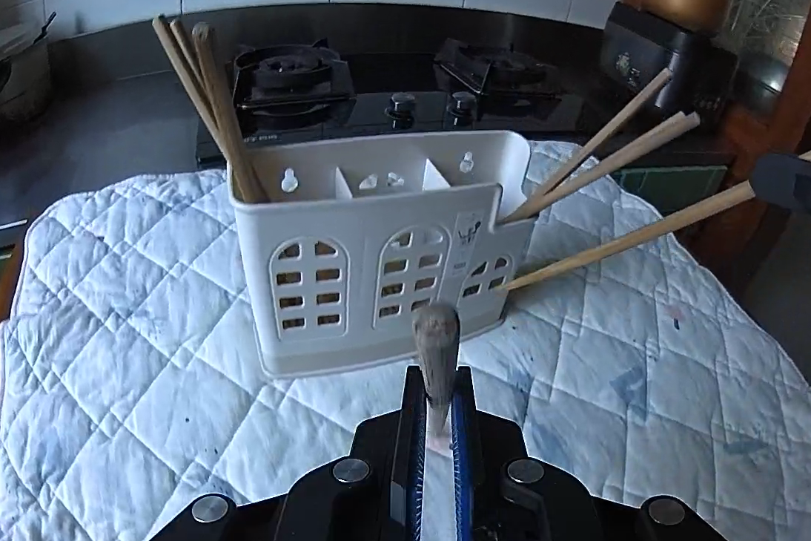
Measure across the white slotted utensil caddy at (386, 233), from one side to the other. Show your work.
Physical size: about 15.3 cm
Edge pixels: (376, 137), (399, 357)
Size in the image = sqrt((399 - 376)^2 + (357 - 137)^2) = 221 px
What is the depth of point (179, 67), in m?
0.189
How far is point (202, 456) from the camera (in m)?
0.240
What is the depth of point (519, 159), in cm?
31.4
